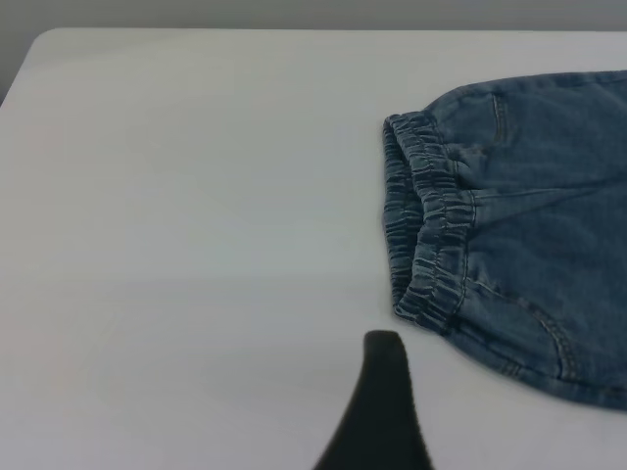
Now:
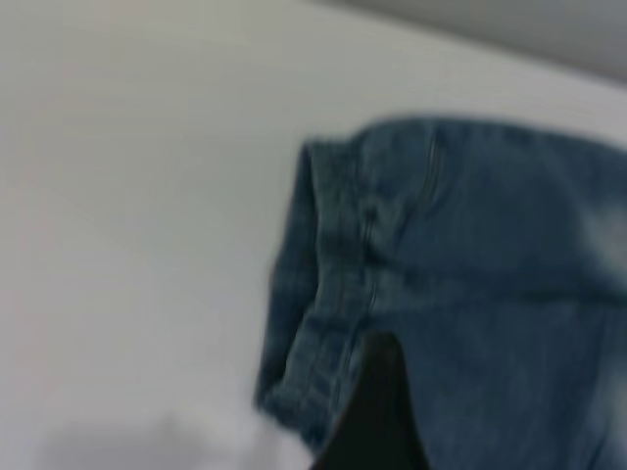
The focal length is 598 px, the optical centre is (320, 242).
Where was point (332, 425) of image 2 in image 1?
[466, 310]
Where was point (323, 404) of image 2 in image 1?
[453, 295]
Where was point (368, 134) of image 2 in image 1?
[437, 105]
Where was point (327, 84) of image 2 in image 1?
[393, 81]
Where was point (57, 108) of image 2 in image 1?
[192, 138]
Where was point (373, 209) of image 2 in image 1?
[456, 153]
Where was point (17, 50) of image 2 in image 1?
[155, 110]
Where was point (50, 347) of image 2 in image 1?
[221, 290]
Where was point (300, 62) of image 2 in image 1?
[367, 72]
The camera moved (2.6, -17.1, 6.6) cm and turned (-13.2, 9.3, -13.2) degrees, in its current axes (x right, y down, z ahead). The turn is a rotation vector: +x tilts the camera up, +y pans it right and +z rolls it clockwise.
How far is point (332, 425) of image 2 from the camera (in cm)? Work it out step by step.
In image 1: (466, 310)
Lens distortion: small
Without the rotation = (466, 310) rotated by (13.2, -9.3, 13.2) degrees = (363, 192)
Parallax in y = 192 - 425 = -233 px
Pixels from centre = 192 - 242 = -50 px
Depth = (focal length * move down - pixels from centre * move ahead) / parallax = (598 * (-17.1) - (-50) * 6.6) / (-233) = (-10225.8 - (-330)) / (-233) = -9895.8 / (-233) = 42.5 cm
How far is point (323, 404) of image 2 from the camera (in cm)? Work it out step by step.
In image 1: (453, 295)
Lens distortion: small
Without the rotation = (453, 295) rotated by (13.2, -9.3, 13.2) degrees = (355, 175)
Parallax in y = 175 - 404 = -229 px
Pixels from centre = 175 - 242 = -67 px
Depth = (focal length * move down - pixels from centre * move ahead) / parallax = (598 * (-17.1) - (-67) * 6.6) / (-229) = (-10225.8 - (-442.2)) / (-229) = -9783.6 / (-229) = 42.7 cm
